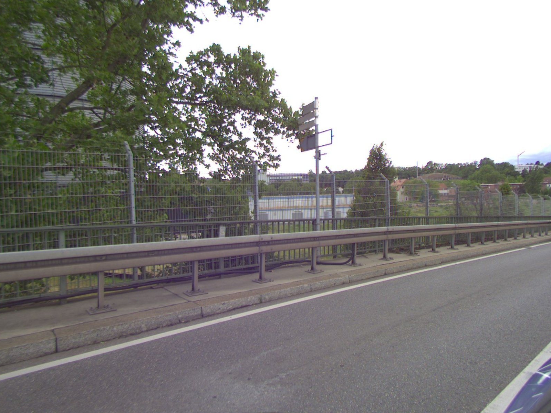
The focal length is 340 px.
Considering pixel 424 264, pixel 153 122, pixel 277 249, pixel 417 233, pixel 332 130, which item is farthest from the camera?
pixel 417 233

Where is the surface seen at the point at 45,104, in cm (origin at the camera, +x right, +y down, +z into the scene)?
(-480, -206, 707)

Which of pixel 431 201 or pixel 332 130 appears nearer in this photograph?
pixel 332 130

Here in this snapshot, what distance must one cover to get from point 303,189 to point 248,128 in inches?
145

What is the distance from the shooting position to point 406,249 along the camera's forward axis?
1031 centimetres

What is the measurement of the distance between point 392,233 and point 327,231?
2516mm

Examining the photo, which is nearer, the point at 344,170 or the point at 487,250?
the point at 344,170

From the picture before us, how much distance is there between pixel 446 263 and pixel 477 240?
587 cm

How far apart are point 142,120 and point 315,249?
15.2ft

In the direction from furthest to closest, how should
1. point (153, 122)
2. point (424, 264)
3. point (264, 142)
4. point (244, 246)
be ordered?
point (264, 142) > point (424, 264) > point (153, 122) > point (244, 246)

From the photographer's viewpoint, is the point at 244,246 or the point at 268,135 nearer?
the point at 244,246

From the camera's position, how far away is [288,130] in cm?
1044

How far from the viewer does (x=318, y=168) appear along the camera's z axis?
7700 millimetres

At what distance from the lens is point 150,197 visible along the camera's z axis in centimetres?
694

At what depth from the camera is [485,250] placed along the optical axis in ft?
36.7

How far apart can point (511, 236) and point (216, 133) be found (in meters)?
14.3

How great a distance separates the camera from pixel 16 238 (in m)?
5.06

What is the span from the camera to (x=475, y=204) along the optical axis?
14330mm

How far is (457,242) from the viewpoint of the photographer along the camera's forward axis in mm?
12455

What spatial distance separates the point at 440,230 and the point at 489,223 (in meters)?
3.96

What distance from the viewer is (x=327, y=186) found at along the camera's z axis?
857cm

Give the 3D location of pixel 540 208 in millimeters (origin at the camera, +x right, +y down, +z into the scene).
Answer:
(16006, 94, 20796)

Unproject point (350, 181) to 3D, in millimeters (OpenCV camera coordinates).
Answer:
(1986, -647, 9119)
